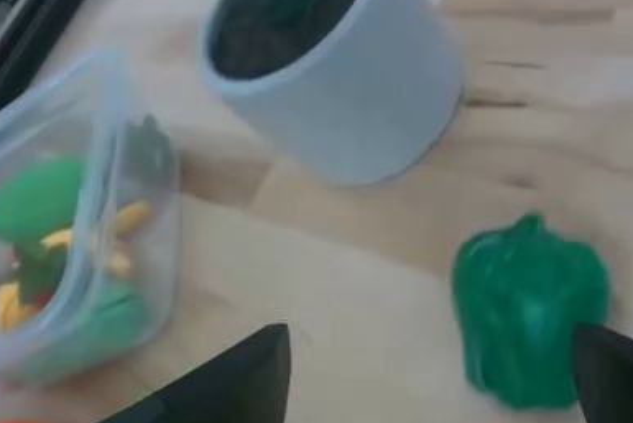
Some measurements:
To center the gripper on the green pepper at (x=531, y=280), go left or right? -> Right!
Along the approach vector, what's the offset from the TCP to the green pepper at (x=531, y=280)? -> 0.04 m ahead.
